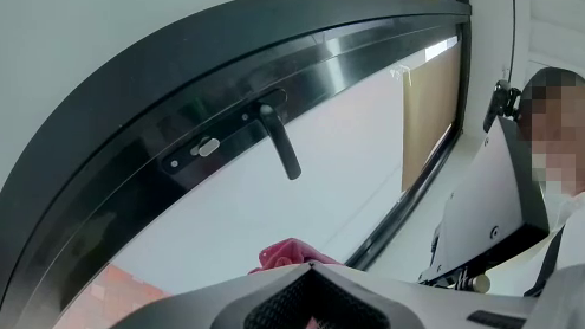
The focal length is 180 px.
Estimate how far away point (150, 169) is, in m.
0.171
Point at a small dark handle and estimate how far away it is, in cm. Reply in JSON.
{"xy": [270, 117], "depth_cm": 21.0}
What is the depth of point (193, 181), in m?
0.222
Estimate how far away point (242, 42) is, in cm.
17.3
